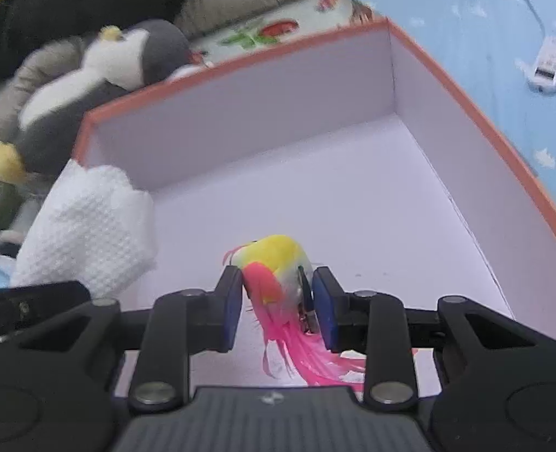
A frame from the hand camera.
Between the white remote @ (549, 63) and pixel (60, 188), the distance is 54 centimetres.
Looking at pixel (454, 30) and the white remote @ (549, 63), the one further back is pixel (454, 30).
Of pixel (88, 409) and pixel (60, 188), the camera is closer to pixel (88, 409).
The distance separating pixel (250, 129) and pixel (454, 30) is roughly 34 centimetres.
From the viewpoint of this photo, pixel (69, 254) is 18 centimetres away.
